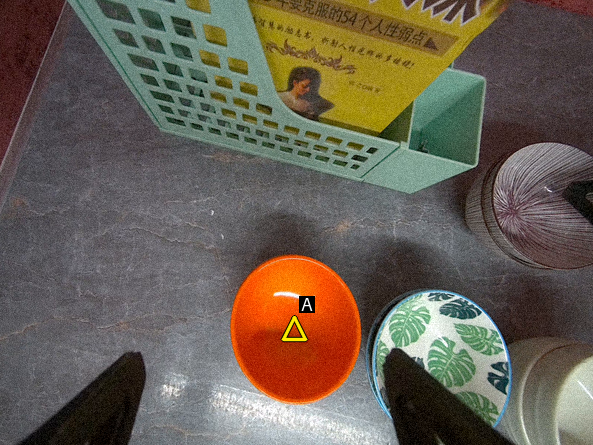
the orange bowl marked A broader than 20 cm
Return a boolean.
False
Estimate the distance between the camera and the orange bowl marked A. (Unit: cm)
25.4
